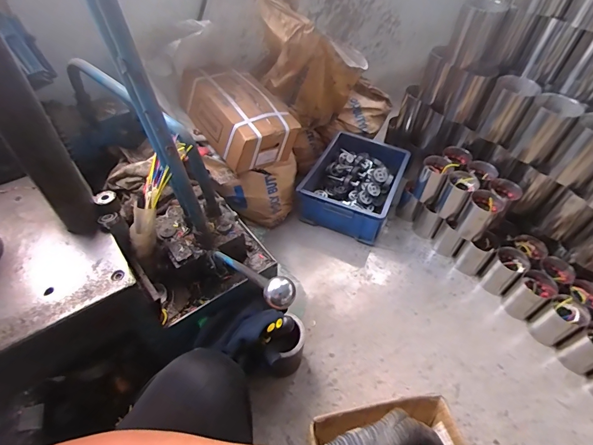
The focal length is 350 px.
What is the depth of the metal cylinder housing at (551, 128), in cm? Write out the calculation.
Opposite edges: (568, 97), (517, 159)
True size ≈ 23.4 cm
Size in pixels = √((568 - 517)² + (159 - 97)²) = 80 px
Depth = focal length · true size / size in pixels = 350 · 23.4 / 80 = 102.4 cm
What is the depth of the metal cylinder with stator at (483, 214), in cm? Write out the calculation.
Opposite edges: (496, 194), (461, 237)
True size ≈ 16.7 cm
Size in pixels = √((496 - 461)² + (237 - 194)²) = 55 px
Depth = focal length · true size / size in pixels = 350 · 16.7 / 55 = 106.3 cm
